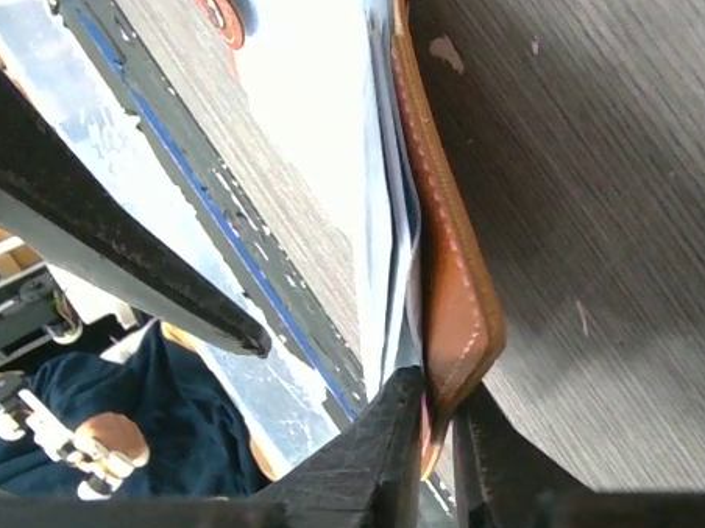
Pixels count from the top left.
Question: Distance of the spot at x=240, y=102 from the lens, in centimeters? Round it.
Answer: 27

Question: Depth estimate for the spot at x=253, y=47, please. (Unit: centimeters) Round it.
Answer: 21

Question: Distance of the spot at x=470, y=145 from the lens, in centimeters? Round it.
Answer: 15

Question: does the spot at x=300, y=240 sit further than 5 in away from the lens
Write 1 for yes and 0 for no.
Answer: 1

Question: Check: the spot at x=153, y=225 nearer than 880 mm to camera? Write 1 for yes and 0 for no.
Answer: 1

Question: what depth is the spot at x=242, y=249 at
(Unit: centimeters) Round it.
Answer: 38

